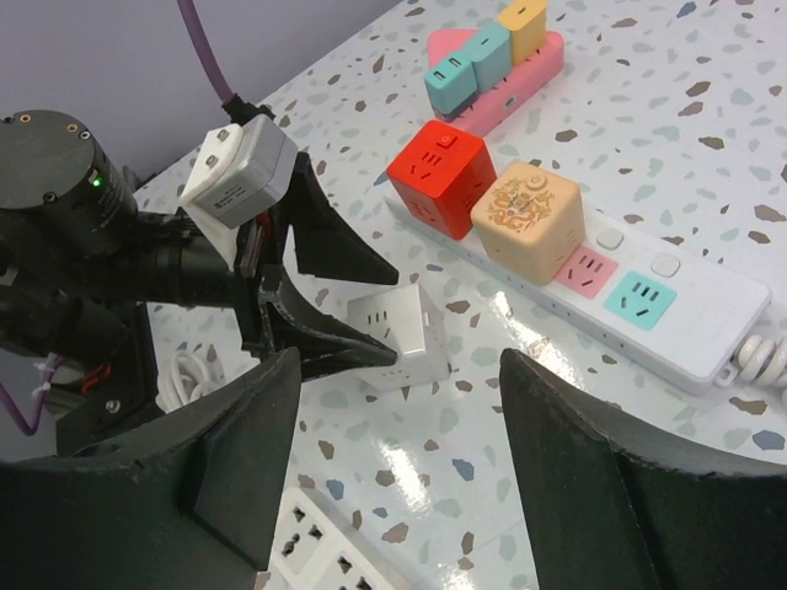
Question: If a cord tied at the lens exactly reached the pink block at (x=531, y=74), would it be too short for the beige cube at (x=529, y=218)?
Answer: No.

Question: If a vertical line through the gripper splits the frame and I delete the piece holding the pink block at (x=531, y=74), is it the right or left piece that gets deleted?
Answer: Right.

